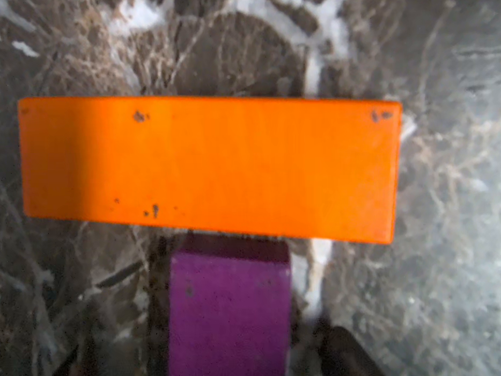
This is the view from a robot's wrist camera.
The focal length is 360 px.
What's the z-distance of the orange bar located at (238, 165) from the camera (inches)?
3.2 inches
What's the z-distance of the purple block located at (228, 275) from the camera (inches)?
3.3 inches
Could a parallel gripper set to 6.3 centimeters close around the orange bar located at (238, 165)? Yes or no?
Yes
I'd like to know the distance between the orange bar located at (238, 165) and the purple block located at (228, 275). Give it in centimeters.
2.4 centimeters
